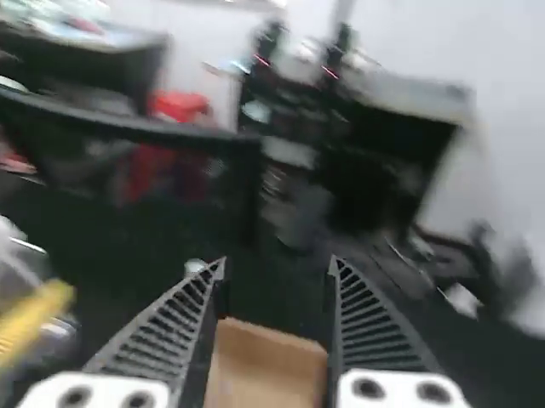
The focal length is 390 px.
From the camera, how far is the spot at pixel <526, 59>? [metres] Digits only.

1.40

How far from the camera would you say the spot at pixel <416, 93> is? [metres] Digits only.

1.54

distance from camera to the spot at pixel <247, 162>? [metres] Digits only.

0.55

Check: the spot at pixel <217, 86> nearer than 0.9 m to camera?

no

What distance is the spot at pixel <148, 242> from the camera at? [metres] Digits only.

0.53

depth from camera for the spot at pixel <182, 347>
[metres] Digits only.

0.09

